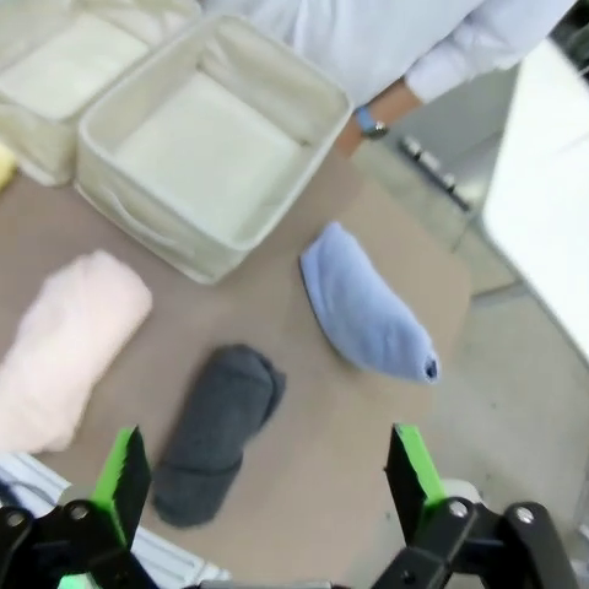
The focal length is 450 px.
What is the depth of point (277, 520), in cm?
51.5
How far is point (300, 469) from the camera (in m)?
0.540
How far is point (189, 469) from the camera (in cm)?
42.1
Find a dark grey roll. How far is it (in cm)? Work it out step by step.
Pixel: (217, 430)
Edge pixels: (177, 417), (243, 455)
Size in the image = √((243 - 177)² + (455 - 417)²) = 76 px
Physical size ≈ 8.1 cm
Depth = focal length × physical size / size in the image = 450 × 8.1 / 76 = 48.0 cm
